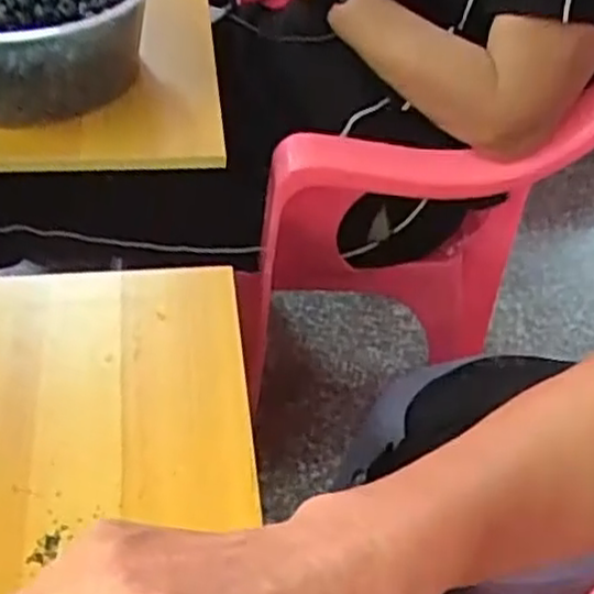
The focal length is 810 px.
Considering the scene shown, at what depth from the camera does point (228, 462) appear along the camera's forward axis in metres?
0.447

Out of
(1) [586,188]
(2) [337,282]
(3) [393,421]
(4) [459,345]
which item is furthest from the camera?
(1) [586,188]

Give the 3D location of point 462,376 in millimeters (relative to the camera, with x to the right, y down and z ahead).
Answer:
(154, 74, 748)

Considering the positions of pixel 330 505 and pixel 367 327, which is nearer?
pixel 330 505

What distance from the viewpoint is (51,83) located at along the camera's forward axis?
0.636 metres

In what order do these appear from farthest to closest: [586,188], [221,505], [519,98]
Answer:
[586,188], [519,98], [221,505]

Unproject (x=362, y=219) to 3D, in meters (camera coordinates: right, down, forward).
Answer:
(0.065, -0.075, 0.797)

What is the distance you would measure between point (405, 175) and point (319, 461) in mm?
482

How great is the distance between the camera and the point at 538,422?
34.8 cm

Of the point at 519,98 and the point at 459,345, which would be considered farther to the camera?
the point at 459,345

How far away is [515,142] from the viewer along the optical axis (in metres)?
0.718

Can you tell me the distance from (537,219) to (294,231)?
728mm

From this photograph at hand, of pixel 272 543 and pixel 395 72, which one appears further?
pixel 395 72

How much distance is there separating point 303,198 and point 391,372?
0.495 meters

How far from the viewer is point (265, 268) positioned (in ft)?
2.829

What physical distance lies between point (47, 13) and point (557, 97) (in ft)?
1.381

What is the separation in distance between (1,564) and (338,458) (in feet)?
2.317

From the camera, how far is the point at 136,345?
50.7cm

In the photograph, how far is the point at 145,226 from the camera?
0.837 meters

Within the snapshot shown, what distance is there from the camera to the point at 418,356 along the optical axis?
46.97 inches

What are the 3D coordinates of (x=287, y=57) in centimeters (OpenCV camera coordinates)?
(-0.9, -25.6, 88.4)

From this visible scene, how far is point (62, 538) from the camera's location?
413mm

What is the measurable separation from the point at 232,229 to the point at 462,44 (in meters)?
0.284
